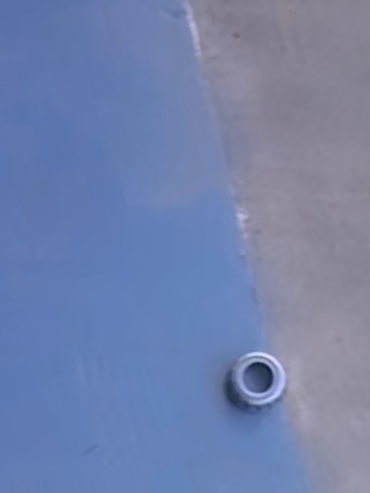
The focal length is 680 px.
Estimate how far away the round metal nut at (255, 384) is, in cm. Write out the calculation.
Endpoints: (224, 381), (286, 381)
Real size ≈ 5.7 cm
Apparent size = 286 − 224 = 62 px
Distance = focal length × real size / apparent size = 680 × 5.7 / 62 = 62.5 cm
